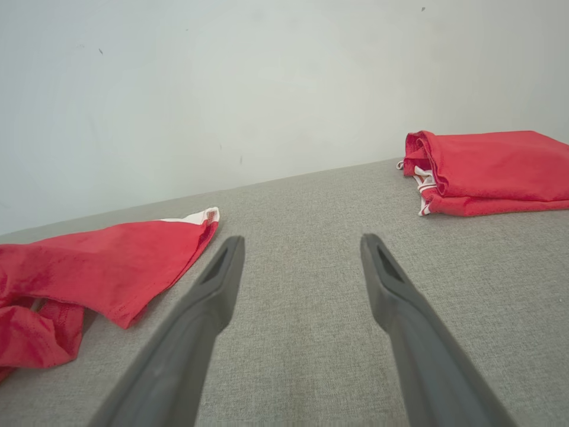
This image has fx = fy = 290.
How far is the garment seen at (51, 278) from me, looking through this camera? Close to 23.7 cm.
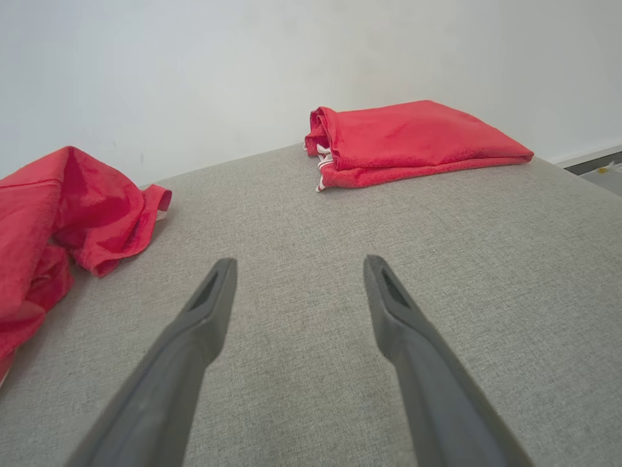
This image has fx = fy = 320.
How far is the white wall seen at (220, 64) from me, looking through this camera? Close to 55.4 cm.
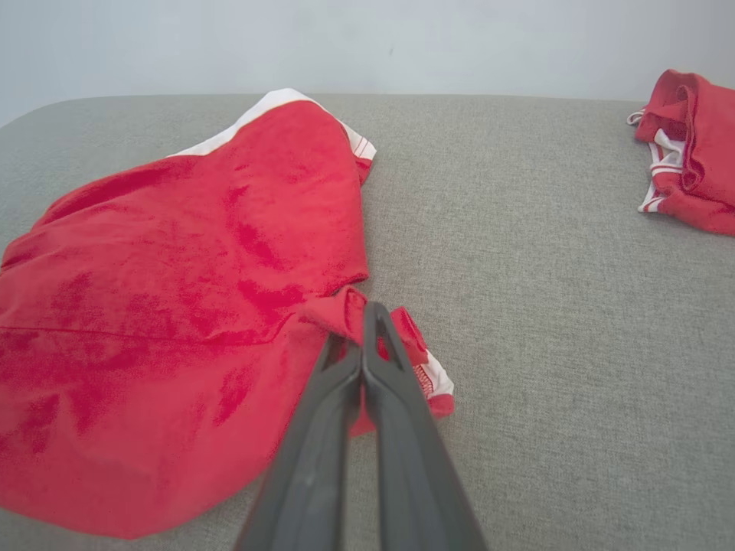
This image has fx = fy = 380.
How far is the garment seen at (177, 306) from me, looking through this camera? Close to 21.7 cm.
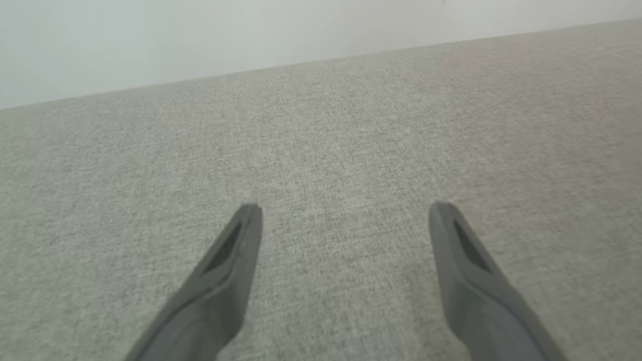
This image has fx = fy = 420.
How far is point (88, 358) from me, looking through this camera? Close to 10.7 cm.
